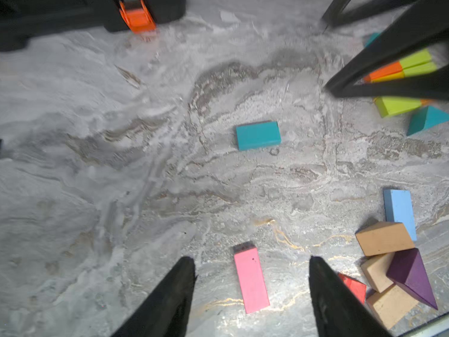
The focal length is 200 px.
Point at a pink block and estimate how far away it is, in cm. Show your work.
Pixel: (250, 284)
Edges: (238, 279), (262, 274)
Size in the image = √((262 − 238)² + (279 − 274)²) = 25 px
Actual size ≈ 2.9 cm
Depth = focal length × actual size ÷ size in the image = 200 × 2.9 ÷ 25 = 23.2 cm
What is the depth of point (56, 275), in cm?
23.6
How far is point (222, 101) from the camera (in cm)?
30.5
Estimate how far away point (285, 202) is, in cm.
27.4
